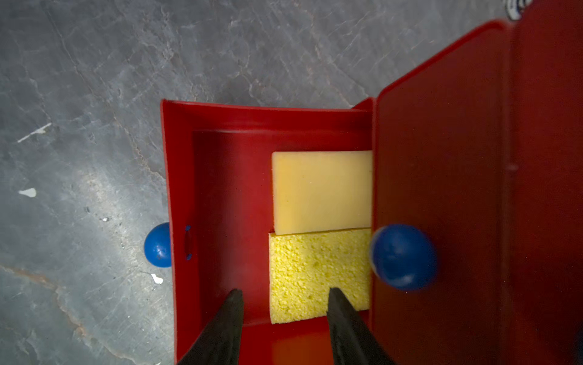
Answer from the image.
Question: Give me the depth of the sponge seen at (x=315, y=271).
Answer: I'd say 0.196 m.

Question: Estimate how far from the lens the open drawer seen at (x=221, y=189) is.
Answer: 0.194 m, roughly.

Question: What's the spatial distance between the sponge seen at (x=315, y=271) and the open drawer seen at (x=221, y=189)?
Answer: 0.116 m

Question: Depth estimate for point (x=413, y=42), please.
Answer: It's about 0.244 m away.

Question: Would point (x=46, y=99) be more than 0.1 m from the camera in this shot? True or false?
Answer: true

Question: Along the viewing direction, how far away is point (x=46, y=211)?
Answer: Depth: 0.165 m.

Question: does point (x=67, y=266) exceed 0.08 m in distance from the camera
True or false?
Answer: true

Question: Which has the lower depth value, point (x=435, y=207) or point (x=312, y=106)?
Answer: The closer one is point (x=435, y=207).

